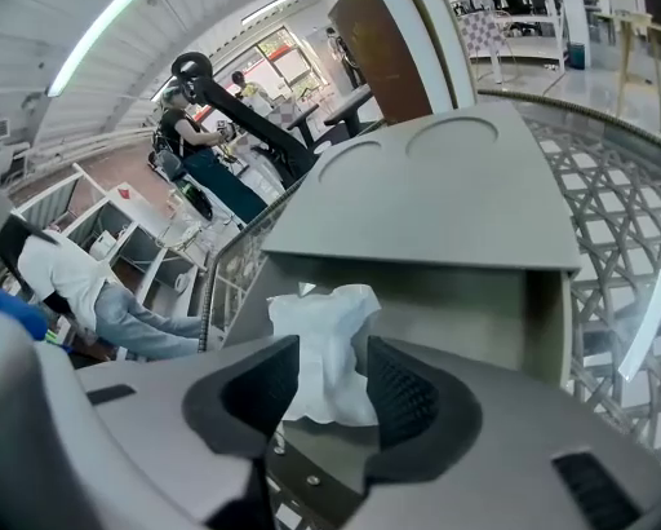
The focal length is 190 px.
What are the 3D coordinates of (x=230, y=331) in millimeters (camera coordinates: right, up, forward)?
(-98, -67, 179)

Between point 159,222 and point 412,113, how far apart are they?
2844mm

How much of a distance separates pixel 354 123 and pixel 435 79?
527 millimetres

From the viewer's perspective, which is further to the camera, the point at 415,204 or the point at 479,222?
the point at 415,204

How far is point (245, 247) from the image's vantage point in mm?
356

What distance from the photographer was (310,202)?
19.5 centimetres

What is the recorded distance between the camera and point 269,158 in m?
0.749

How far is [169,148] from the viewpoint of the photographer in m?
1.013

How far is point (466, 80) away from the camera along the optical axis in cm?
16.4

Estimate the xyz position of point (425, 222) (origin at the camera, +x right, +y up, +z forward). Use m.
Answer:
(0.056, 0.024, 0.106)

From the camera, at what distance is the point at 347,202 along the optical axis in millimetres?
160

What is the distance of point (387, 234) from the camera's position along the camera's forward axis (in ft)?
0.387

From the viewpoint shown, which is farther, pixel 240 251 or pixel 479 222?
pixel 240 251

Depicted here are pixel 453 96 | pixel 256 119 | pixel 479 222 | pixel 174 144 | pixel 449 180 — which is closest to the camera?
pixel 479 222

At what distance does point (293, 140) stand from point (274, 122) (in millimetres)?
850

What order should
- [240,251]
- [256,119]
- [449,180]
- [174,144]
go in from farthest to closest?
[174,144] → [256,119] → [240,251] → [449,180]

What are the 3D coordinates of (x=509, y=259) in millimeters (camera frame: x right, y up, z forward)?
(80, 1, 70)

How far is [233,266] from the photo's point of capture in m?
0.346

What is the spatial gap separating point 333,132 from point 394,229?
112.5cm

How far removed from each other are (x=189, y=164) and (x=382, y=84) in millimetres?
1507

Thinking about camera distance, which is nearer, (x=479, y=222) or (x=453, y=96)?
(x=479, y=222)

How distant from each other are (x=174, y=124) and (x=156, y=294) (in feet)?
6.425

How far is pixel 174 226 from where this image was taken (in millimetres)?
2162
